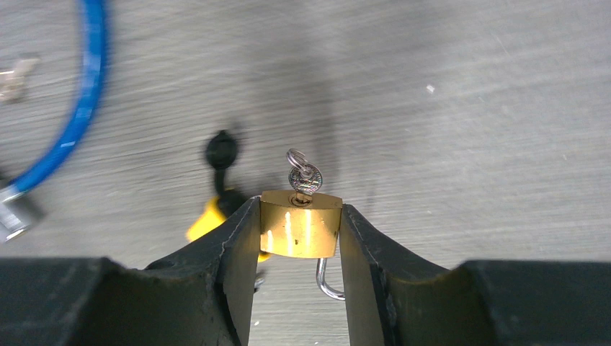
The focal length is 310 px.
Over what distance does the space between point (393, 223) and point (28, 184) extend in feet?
0.814

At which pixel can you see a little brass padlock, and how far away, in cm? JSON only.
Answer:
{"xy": [299, 232], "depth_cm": 13.6}

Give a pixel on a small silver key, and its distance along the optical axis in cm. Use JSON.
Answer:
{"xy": [302, 181], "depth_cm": 13.7}

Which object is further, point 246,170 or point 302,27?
point 246,170

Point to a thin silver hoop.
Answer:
(323,285)

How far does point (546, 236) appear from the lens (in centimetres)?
18.4

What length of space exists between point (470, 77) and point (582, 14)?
0.169 ft

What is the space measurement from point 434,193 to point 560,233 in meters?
0.078

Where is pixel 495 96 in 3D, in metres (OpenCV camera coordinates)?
(0.098, -0.040, 0.160)

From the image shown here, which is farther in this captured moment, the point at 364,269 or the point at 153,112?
the point at 153,112

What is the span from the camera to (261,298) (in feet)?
0.776

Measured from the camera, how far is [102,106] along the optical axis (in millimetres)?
196

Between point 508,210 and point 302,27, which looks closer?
point 302,27

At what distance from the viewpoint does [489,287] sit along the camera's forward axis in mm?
33

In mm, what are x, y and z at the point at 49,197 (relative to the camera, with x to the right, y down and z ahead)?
(-193, 17, 230)

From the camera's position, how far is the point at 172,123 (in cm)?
19.3

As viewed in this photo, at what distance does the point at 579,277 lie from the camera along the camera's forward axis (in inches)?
1.31

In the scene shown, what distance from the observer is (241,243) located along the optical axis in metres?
0.095

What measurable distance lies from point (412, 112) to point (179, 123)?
0.454 ft

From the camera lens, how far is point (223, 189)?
0.624ft
